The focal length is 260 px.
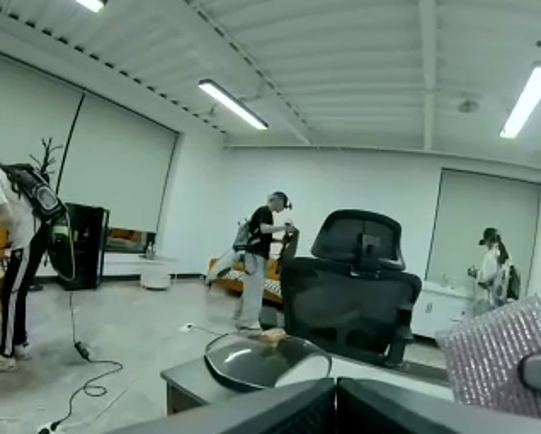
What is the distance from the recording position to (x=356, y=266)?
76.4 cm

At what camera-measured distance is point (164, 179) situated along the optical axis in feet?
15.289

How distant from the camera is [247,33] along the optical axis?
2.376 metres

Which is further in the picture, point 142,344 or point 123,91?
point 123,91

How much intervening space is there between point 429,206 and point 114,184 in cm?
480.5

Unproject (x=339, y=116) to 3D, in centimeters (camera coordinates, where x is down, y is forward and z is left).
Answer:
(-148.7, 357.7, -94.7)

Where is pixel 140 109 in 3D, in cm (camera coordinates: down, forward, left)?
(-169.1, 395.7, 208.2)

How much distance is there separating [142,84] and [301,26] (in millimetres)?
2818

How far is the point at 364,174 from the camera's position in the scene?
3922 mm

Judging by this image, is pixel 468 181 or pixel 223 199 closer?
pixel 468 181

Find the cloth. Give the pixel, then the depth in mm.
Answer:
(506,354), 118 mm

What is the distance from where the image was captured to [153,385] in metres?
1.475

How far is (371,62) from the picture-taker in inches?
89.11

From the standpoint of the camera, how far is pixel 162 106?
4235 millimetres

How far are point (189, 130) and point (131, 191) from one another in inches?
57.91

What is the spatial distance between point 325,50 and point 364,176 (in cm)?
212.5

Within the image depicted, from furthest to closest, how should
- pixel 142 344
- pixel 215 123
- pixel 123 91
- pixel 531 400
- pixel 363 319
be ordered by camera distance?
pixel 215 123 → pixel 123 91 → pixel 142 344 → pixel 363 319 → pixel 531 400

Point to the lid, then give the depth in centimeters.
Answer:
[262,361], 54.5 centimeters

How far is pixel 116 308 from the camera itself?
106.95 inches
